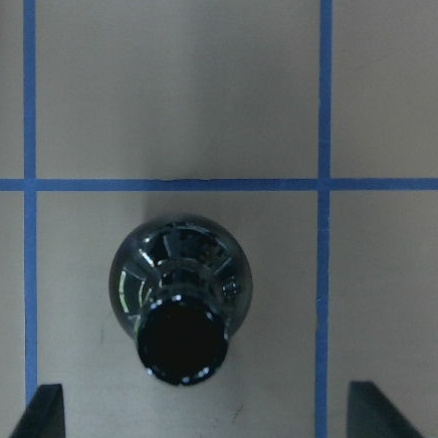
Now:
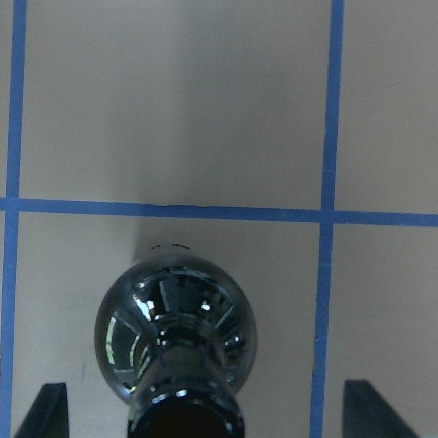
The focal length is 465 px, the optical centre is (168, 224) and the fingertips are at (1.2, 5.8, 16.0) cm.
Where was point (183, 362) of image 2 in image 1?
[180, 283]
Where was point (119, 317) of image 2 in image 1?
[128, 270]
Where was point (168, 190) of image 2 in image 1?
[174, 166]
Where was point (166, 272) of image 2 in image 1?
[169, 227]
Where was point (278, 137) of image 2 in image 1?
[275, 112]
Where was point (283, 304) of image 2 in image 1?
[285, 269]
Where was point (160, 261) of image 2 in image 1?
[164, 218]
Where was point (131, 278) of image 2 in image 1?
[138, 235]
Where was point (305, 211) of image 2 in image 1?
[303, 180]
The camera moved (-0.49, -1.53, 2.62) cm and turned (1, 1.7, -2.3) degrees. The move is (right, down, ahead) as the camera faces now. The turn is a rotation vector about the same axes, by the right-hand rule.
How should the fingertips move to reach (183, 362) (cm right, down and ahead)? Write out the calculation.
In image 1: (180, 283)
Lens distortion: small
Without the rotation = (180, 283) rotated by (-1, -1.7, 2.3) degrees = (164, 291)
Disparity in y = 291 − 362 = -71 px
Pixels from centre = 291 − 224 = 67 px
Depth = (focal length × move down − pixels from centre × move ahead) ÷ disparity = (465 × (-1.53) − 67 × 2.62) ÷ (-71) = (-711.45 − 175.54) ÷ (-71) = -886.99 ÷ (-71) = 12.5 cm
Right of the camera = (x − centre x) × depth ÷ focal length = (183 − 168) × 12.5 ÷ 465 = 0.4 cm
Down from the camera = (y − centre y) × depth ÷ focal length = (362 − 224) × 12.5 ÷ 465 = 3.7 cm
From the fingertips = (right, down, depth) − fingertips = (0.4, 3.7, 12.5) − (1.2, 5.8, 16.0) = (-0.8, -2.1, -3.5) cm
If I closed now, would that point be between the fingertips? no
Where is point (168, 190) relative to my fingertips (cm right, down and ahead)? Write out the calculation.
In image 1: (174, 166)
Lens distortion: small
Without the rotation = (174, 166) rotated by (-1, -1.7, 2.3) degrees = (162, 174)
Disparity in y = 174 − 190 = -16 px
Pixels from centre = 174 − 224 = -50 px
Depth = (focal length × move down − pixels from centre × move ahead) ÷ disparity = (465 × (-1.53) − (-50) × 2.62) ÷ (-16) = (-711.45 − (-131)) ÷ (-16) = -580.45 ÷ (-16) = 36.3 cm
Right of the camera = (x − centre x) × depth ÷ focal length = (168 − 168) × 36.3 ÷ 465 = 0.0 cm
Down from the camera = (y − centre y) × depth ÷ focal length = (190 − 224) × 36.3 ÷ 465 = -2.7 cm
From the fingertips = (right, down, depth) − fingertips = (0.0, -2.7, 36.3) − (1.2, 5.8, 16.0) = (-1.2, -8.5, 20.3) cm
If I closed now, would that point be between the fingertips? no
